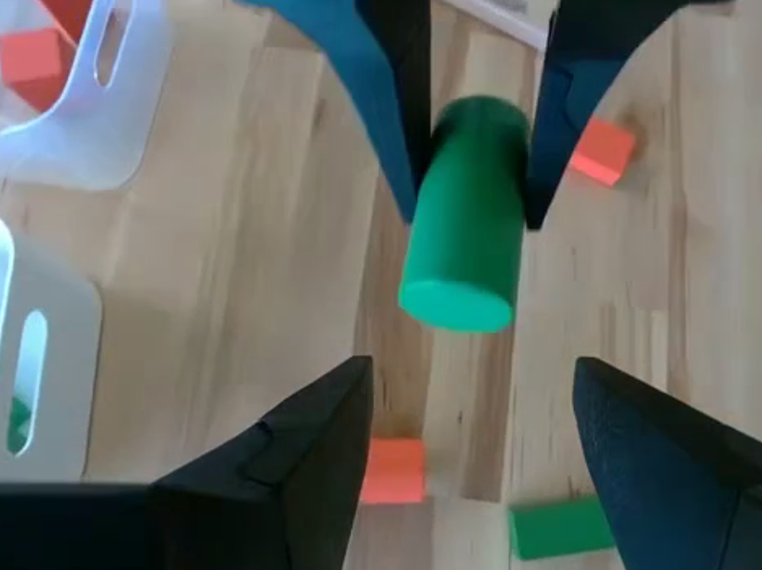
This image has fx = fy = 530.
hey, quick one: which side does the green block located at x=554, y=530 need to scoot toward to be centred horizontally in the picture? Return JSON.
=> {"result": "left"}
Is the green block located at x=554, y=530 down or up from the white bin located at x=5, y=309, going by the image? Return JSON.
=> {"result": "down"}
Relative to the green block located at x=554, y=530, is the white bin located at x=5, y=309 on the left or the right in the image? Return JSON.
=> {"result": "left"}
